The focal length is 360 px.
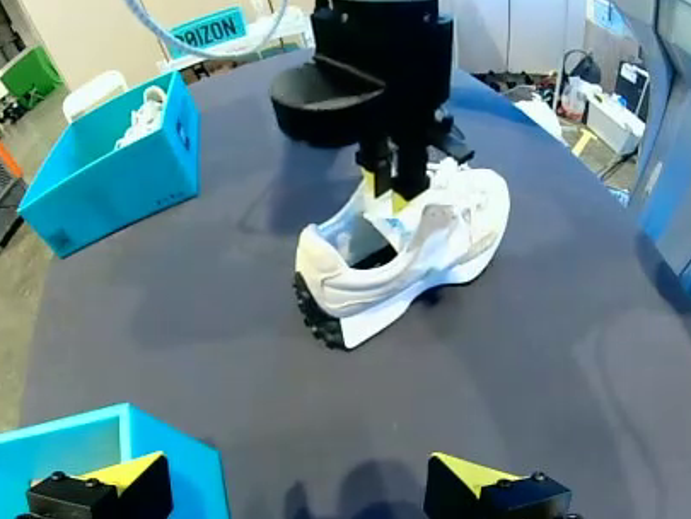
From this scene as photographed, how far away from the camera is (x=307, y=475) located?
27.3 cm

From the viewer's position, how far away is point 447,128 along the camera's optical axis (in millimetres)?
223

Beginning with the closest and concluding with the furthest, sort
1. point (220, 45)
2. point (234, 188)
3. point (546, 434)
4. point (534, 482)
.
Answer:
point (534, 482) < point (546, 434) < point (234, 188) < point (220, 45)

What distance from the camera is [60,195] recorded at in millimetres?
440

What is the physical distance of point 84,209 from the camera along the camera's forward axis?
0.48 m

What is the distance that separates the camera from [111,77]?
170.4 centimetres

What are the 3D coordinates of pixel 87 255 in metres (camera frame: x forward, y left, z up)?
(0.512, 0.442, 0.026)

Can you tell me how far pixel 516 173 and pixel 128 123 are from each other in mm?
821

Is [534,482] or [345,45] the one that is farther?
[345,45]

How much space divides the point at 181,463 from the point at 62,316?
0.39m

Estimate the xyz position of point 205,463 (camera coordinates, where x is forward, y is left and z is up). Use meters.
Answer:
(0.255, 0.118, -0.172)

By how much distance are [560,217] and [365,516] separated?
44.0 cm

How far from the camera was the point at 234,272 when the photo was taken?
43.6cm

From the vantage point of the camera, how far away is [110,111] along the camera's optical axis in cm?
67.7

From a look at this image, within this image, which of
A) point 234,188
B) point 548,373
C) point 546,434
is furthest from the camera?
point 234,188

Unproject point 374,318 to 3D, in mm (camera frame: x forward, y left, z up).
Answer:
(350, -29, -57)

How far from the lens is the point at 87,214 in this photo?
48.9 cm

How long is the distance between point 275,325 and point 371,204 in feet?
0.54

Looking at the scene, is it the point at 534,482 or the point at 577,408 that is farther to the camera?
the point at 577,408

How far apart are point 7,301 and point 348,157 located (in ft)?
8.36

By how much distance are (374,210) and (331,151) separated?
278 millimetres

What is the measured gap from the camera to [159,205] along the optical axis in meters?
0.54

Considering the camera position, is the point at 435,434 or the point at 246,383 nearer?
the point at 435,434
